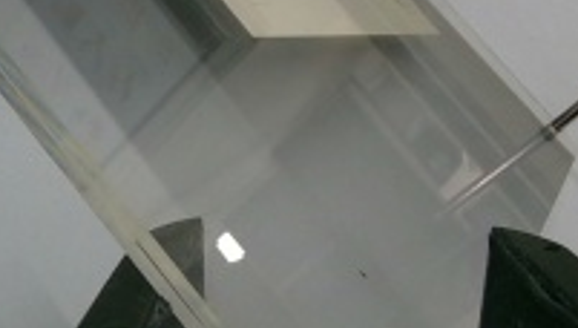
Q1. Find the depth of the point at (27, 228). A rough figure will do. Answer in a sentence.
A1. The point at (27, 228) has a depth from the camera of 15 centimetres.

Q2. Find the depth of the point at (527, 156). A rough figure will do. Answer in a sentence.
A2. The point at (527, 156) has a depth from the camera of 25 centimetres.

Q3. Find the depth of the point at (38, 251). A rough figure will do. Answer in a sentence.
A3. The point at (38, 251) has a depth from the camera of 14 centimetres.

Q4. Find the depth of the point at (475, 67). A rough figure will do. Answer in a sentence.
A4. The point at (475, 67) has a depth from the camera of 27 centimetres.

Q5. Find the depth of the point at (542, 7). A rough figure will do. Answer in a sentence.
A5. The point at (542, 7) has a depth from the camera of 36 centimetres.

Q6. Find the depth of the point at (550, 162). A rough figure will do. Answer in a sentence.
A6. The point at (550, 162) has a depth from the camera of 26 centimetres.

